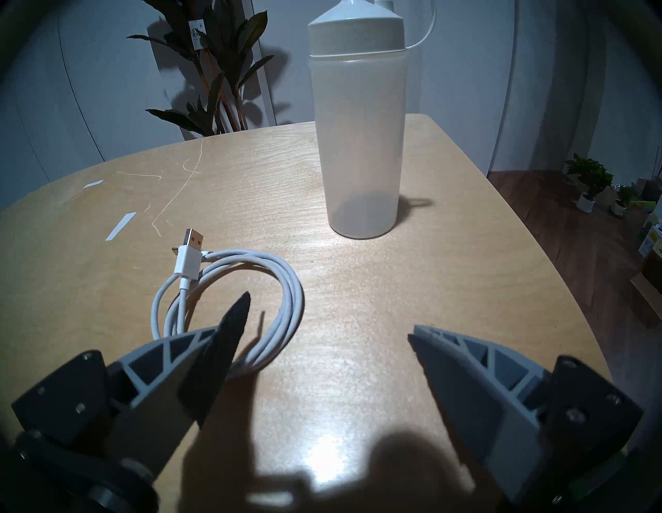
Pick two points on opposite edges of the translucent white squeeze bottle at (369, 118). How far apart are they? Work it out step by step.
True span ≈ 4.8 cm
Endpoints: (314, 120), (405, 118)
Apparent span = √((405 - 314)² + (120 - 118)²) = 91 px
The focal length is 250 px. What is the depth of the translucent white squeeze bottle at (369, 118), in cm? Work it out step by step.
Depth = focal length × true span / apparent span = 250 × 4.8 / 91 = 13.2 cm
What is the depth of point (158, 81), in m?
1.22
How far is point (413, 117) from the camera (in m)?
0.35
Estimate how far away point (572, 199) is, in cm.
137.7
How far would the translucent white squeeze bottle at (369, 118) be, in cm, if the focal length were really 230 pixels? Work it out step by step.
Depth = focal length × true span / apparent span = 230 × 4.8 / 91 = 12.1 cm
